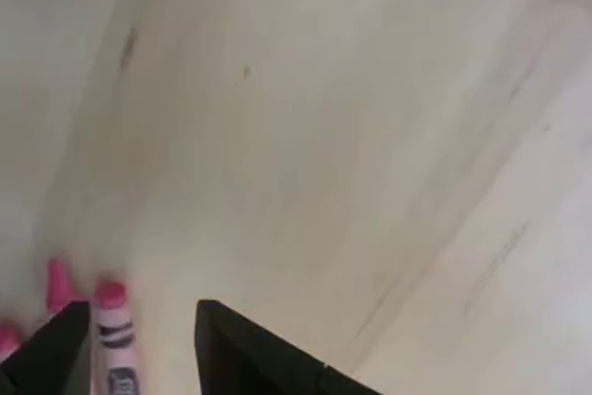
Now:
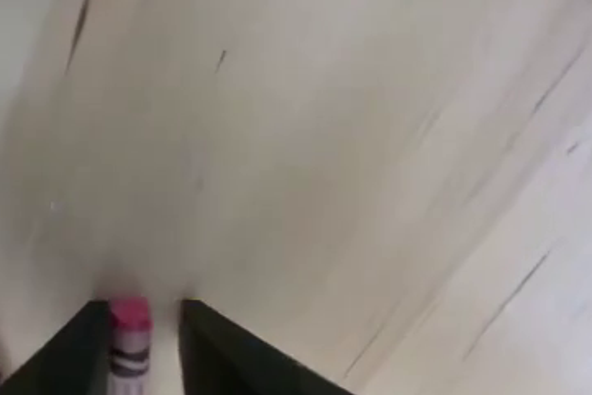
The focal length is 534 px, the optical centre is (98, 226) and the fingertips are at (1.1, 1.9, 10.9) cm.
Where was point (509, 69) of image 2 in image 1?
[485, 66]
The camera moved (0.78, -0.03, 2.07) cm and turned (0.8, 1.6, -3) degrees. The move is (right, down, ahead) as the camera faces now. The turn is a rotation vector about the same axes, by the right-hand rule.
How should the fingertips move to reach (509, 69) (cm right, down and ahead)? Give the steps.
Match in image 1: (485, 66)
Lens distortion: small
Corrected for the turn = (485, 66) rotated by (-0.8, -1.6, 3) degrees = (469, 97)
Disparity in x = 469 - 509 = -40 px
Pixels from centre = 469 - 98 = 371 px
Depth = (focal length * move right - pixels from centre * move ahead) / disparity = (534 * 0.78 - 371 * 2.07) / (-40) = (416.52 - 767.97) / (-40) = -351.45 / (-40) = 8.8 cm
Right of the camera = (x - centre x) * depth / focal length = (509 - 98) * 8.8 / 534 = 6.8 cm
Down from the camera = (y - centre y) * depth / focal length = (69 - 226) * 8.8 / 534 = -2.6 cm
From the fingertips = (right, down, depth) - fingertips = (6.8, -2.6, 8.8) - (1.1, 1.9, 10.9) = (5.7, -4.5, -2.1) cm
If I closed now, would that point be between the fingertips? no
